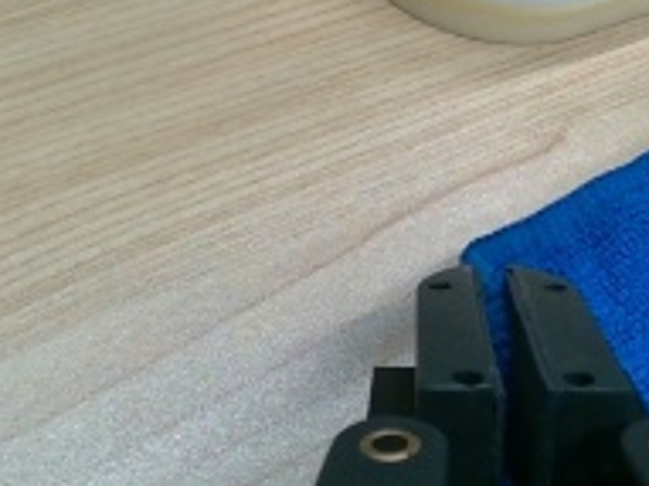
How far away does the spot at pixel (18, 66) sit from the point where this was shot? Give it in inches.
Somewhere near 5.7 inches.

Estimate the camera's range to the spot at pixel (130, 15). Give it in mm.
The depth is 155 millimetres.

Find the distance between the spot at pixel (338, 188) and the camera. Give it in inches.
Maybe 5.2 inches.

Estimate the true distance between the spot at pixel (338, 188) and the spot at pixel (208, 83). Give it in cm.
They're about 3.4 centimetres apart.

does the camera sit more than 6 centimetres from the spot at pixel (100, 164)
yes

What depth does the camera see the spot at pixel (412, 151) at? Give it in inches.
About 5.4 inches.

